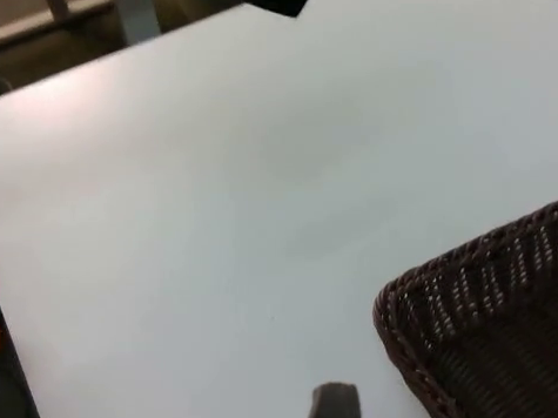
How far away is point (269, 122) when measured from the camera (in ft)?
2.48

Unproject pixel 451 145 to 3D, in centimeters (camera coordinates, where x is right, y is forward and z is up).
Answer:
(17.1, 70.9, 6.4)

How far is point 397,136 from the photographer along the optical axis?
72.3cm

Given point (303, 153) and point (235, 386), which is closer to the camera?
point (235, 386)

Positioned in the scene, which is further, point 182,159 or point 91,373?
point 182,159

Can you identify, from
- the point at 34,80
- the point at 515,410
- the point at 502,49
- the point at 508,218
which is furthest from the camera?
the point at 34,80

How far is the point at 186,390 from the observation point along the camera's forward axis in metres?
0.55

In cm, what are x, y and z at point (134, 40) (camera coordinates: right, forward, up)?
(-25.9, 132.2, 30.3)

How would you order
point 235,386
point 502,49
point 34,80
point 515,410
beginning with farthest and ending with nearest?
point 34,80, point 502,49, point 235,386, point 515,410

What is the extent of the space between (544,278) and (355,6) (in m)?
0.47

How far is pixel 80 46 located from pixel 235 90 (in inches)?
63.63

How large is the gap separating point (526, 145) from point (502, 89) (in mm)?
88

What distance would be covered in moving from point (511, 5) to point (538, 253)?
0.43 m

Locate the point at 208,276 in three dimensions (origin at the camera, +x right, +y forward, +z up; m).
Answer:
(-0.061, 0.620, -0.059)

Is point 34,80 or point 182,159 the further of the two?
point 34,80

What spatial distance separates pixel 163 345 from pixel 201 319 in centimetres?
3.7

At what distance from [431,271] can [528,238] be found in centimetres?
8.2

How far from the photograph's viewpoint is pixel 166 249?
2.117 feet

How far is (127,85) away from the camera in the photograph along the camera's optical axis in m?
0.82

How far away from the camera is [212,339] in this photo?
57.4cm

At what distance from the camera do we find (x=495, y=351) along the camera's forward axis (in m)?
0.53

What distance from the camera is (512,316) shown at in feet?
1.80

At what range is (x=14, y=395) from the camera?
564 millimetres
